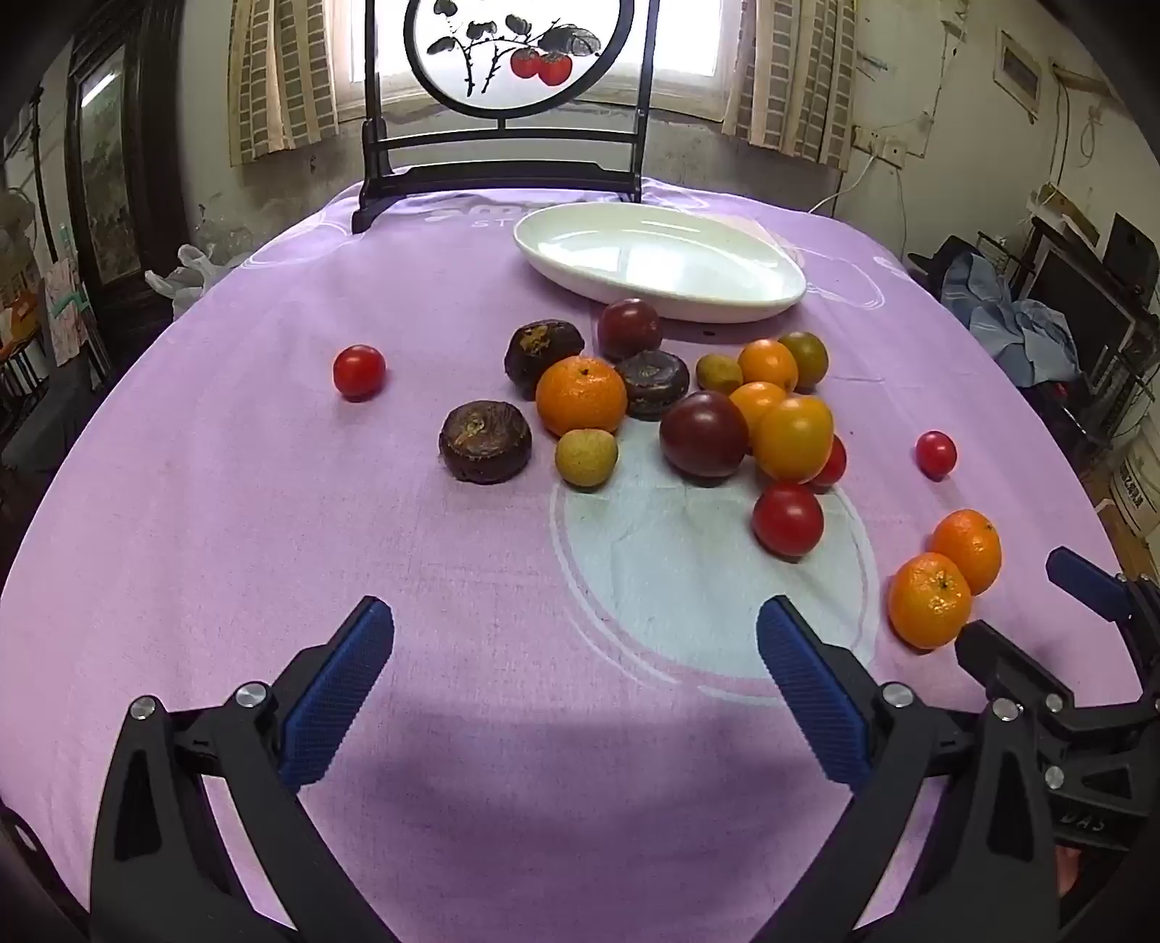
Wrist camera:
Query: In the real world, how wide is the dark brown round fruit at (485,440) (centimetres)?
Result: 4.1
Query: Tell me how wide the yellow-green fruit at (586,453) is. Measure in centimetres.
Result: 2.6
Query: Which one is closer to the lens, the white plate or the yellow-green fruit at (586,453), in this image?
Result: yellow-green fruit
